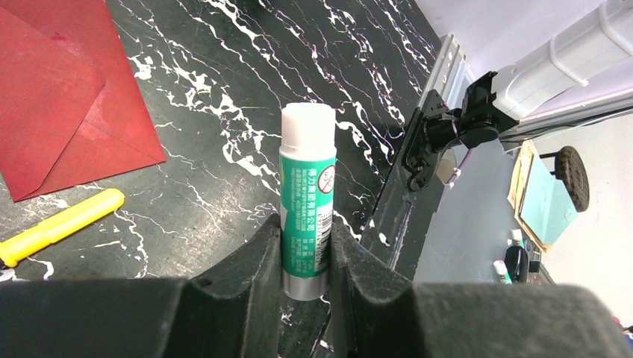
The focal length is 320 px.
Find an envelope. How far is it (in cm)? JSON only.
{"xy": [78, 132], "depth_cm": 25.4}
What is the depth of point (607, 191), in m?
2.240
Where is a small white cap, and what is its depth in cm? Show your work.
Pixel: (308, 118)
Edges: (281, 125), (334, 125)
Size in the image = 334 - 281 = 53 px
True size ~ 1.7 cm
Depth = focal length * true size / size in the image = 320 * 1.7 / 53 = 10.3 cm
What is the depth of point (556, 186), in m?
0.886
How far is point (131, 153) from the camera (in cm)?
27.6
